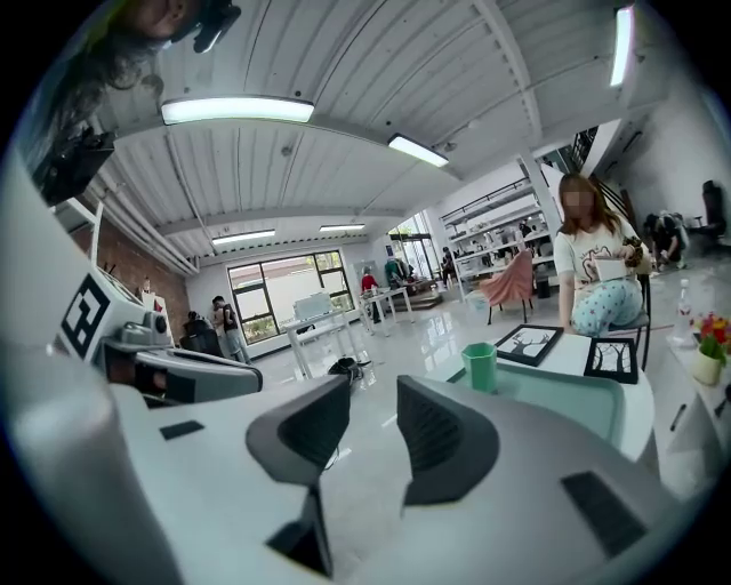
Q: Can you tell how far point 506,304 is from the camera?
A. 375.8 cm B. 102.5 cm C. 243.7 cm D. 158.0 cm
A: C.
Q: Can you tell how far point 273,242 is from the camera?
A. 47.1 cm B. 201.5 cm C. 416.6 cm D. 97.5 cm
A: C.
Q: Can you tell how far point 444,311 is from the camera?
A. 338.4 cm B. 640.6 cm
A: A.
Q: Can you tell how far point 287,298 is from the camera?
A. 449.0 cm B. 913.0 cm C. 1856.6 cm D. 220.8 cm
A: A.
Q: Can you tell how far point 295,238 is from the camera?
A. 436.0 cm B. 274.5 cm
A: A.
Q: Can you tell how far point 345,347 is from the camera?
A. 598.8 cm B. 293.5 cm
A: B.
